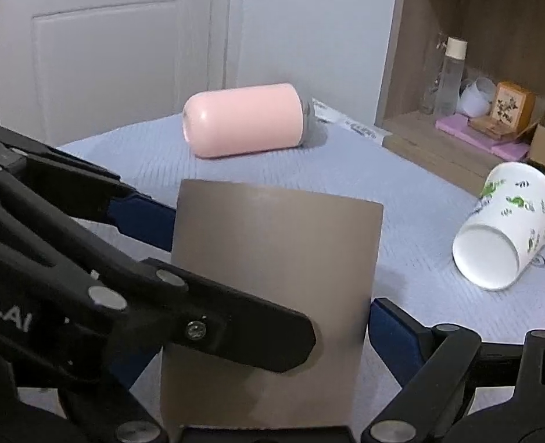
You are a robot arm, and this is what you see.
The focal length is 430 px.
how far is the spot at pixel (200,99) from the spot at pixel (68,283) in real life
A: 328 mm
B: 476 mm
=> A
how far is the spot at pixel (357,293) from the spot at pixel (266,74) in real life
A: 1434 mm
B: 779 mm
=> A
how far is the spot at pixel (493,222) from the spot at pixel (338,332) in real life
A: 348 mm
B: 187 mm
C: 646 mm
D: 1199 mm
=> B
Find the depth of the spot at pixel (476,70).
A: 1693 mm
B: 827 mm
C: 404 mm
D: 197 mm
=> B
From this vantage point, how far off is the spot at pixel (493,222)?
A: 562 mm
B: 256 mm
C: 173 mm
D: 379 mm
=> B
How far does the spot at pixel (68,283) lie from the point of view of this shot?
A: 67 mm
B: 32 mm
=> A
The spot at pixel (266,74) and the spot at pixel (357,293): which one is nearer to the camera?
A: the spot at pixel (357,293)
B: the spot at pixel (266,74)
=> A
